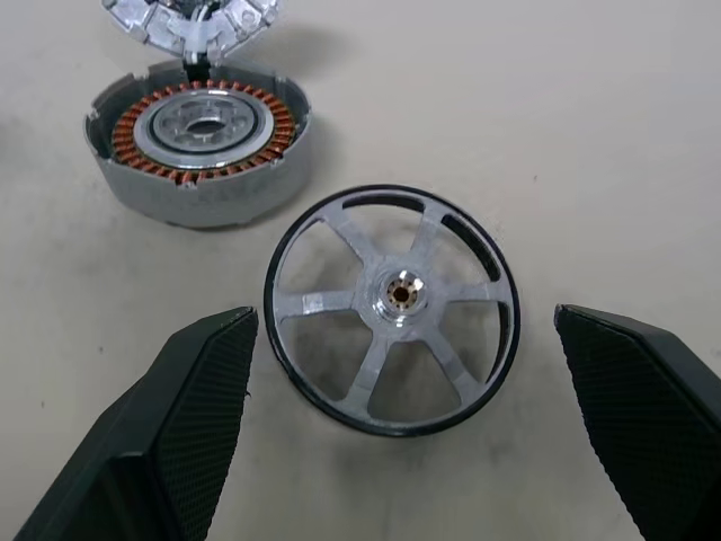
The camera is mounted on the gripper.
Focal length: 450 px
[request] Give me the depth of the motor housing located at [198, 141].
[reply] 18.0 cm
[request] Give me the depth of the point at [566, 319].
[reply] 9.9 cm
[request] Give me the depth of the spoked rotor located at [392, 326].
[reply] 13.4 cm
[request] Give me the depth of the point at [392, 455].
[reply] 12.8 cm
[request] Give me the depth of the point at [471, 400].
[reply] 13.2 cm
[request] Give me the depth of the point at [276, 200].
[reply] 18.3 cm
